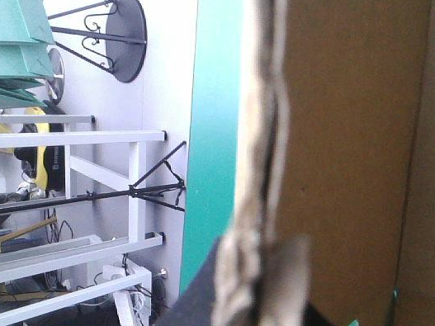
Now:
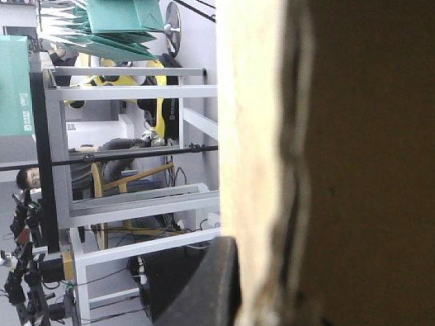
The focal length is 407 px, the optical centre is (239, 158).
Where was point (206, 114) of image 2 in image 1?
[96, 161]
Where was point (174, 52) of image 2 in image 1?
[56, 99]
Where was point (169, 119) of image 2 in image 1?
[52, 169]
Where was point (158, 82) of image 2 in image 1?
[38, 130]
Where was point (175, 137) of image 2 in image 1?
[58, 188]
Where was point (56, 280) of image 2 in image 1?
out of view
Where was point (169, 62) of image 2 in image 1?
[51, 109]
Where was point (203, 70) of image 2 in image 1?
[91, 117]
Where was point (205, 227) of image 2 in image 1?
[100, 281]
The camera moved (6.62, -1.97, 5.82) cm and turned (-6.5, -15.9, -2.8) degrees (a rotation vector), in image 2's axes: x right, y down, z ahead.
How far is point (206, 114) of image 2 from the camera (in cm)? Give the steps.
In image 1: (96, 161)
Lens distortion: small
With the camera's turn undone = (96, 161) rotated by (6.5, 15.9, 2.8) degrees = (215, 112)
Parallax in x = 215 − 206 = 9 px, too small to triangulate
Depth ≈ 286.8 cm
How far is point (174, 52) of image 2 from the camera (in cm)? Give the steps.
In image 1: (56, 99)
Lens distortion: small
With the camera's turn undone = (56, 99) rotated by (6.5, 15.9, 2.8) degrees = (181, 51)
Parallax in x = 181 − 174 = 7 px, too small to triangulate
Depth ≈ 344.7 cm
